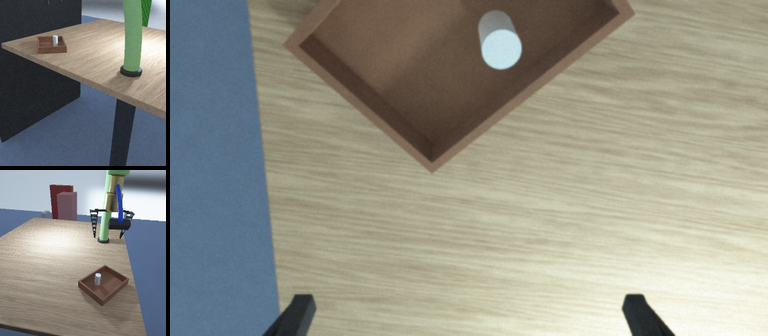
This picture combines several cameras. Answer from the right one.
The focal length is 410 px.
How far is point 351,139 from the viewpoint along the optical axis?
1.169 ft

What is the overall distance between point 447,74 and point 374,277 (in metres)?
0.254

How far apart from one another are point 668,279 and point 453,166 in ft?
0.959

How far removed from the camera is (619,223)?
41.8 centimetres

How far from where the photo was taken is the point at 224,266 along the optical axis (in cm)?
173.8

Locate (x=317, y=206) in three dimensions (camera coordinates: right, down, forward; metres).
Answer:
(-0.148, 0.038, 0.397)

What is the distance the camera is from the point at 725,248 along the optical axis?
44.2 cm

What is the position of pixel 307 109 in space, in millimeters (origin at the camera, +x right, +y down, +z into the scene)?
(-135, -49, 340)

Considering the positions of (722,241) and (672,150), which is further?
(722,241)

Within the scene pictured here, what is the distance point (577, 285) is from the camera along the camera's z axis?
1.541 feet

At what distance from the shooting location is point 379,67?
318 millimetres

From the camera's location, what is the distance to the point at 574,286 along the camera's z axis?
1.543 ft

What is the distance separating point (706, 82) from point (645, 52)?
61 mm

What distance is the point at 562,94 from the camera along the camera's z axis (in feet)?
1.107

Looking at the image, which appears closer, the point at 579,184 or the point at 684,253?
the point at 579,184

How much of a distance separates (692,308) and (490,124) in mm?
382

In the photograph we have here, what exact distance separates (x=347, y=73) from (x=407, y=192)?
130 mm

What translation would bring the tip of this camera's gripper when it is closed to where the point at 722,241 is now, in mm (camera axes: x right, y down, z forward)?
(273, 36, 307)

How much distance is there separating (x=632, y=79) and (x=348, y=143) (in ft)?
0.813

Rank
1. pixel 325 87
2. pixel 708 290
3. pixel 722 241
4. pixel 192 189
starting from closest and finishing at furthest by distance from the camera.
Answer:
1. pixel 325 87
2. pixel 722 241
3. pixel 708 290
4. pixel 192 189

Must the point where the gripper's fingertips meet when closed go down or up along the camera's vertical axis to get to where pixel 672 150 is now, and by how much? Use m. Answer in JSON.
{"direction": "up", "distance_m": 0.058}

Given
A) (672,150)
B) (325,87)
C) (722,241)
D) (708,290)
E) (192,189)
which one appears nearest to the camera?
(325,87)

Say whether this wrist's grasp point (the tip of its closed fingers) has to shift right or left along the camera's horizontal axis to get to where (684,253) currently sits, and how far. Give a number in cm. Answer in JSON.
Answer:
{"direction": "right", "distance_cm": 23.6}

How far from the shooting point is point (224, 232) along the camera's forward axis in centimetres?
163.0

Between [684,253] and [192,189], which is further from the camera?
[192,189]

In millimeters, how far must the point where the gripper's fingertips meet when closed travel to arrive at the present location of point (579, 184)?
282

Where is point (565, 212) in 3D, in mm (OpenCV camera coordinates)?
(97, 46, 409)
